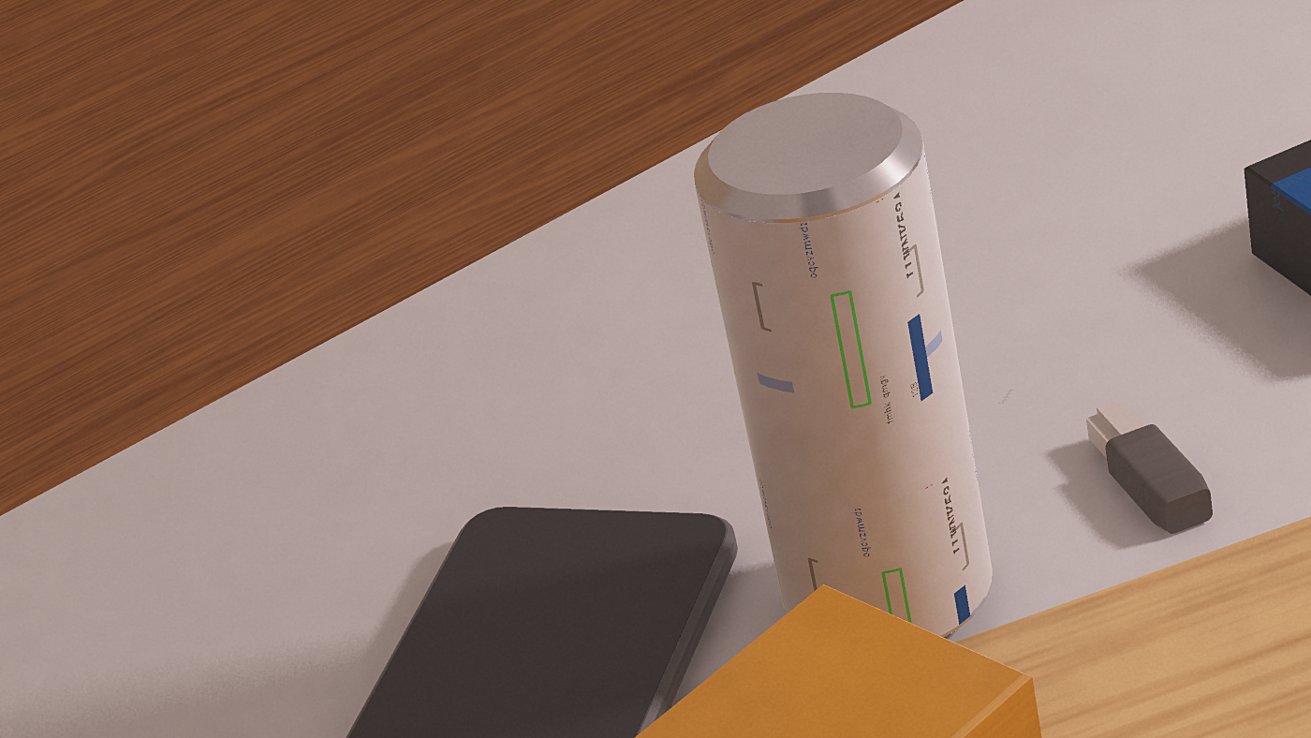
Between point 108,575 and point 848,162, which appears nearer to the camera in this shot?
point 848,162

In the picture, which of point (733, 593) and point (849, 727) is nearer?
point (849, 727)

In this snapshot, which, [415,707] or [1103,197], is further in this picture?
[1103,197]

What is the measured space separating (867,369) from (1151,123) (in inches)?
10.76

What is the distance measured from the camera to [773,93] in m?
2.712

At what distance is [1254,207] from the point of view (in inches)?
33.99

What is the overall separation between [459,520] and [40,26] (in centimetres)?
237.5

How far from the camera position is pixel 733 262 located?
27.56 inches

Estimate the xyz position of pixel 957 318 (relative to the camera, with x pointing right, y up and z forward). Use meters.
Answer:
(0.086, 0.014, 0.878)

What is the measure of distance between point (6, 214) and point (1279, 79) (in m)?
1.999

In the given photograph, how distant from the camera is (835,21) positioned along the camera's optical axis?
2.802 m

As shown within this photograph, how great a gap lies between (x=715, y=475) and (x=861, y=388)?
5.28 inches

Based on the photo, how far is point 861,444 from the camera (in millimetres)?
717

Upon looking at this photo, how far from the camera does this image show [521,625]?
78.1 cm

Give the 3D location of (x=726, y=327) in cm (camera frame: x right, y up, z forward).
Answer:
(1.7, 1.0, 72.3)

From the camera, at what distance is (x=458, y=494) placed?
33.53 inches

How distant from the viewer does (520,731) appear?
0.746 m

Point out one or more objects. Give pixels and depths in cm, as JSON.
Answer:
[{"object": "plug", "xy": [1150, 468], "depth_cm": 78.2}]
